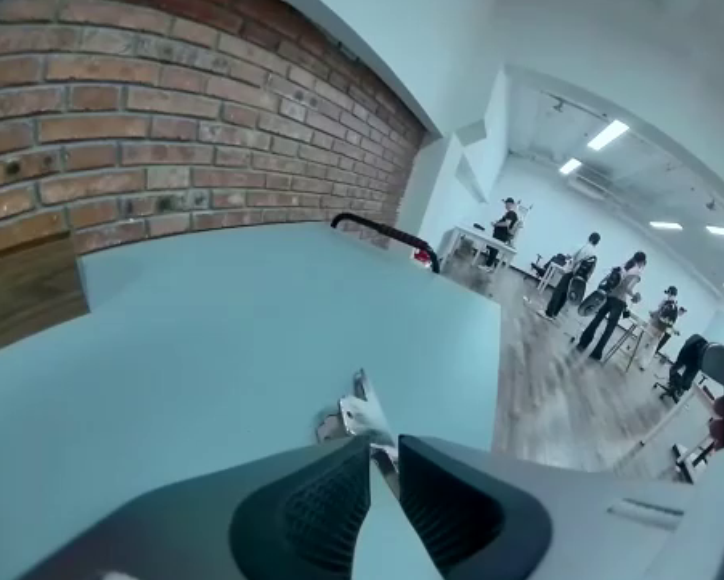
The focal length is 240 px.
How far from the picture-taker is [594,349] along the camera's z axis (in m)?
2.455

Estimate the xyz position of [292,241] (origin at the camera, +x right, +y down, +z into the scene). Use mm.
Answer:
(-208, -147, 724)

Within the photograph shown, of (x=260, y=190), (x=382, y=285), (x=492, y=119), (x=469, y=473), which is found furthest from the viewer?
(x=492, y=119)

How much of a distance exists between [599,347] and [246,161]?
418.1cm

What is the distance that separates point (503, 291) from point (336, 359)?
14.289 feet

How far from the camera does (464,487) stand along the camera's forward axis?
0.053 meters

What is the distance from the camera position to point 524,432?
113.9 centimetres

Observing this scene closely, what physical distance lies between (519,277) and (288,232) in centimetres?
584.1

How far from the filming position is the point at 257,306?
0.391 meters

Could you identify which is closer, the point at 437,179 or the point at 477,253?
the point at 437,179

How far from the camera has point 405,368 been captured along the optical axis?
34.1cm

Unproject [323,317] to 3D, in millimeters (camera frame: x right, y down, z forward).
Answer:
(-66, 46, 410)

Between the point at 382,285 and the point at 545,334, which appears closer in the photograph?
the point at 382,285

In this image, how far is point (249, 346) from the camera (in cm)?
30.5

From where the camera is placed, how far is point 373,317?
1.482 ft

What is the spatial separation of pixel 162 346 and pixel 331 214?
0.953 metres

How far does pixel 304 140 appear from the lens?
789 millimetres

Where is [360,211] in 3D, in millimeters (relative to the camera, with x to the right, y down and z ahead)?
(-11, -432, 1309)

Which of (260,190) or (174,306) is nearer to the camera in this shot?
(174,306)

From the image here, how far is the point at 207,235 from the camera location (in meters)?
0.610

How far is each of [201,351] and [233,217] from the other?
1.817 feet

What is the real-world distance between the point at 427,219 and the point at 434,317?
142.1cm

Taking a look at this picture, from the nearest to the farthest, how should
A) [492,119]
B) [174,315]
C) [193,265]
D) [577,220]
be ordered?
[174,315] < [193,265] < [492,119] < [577,220]
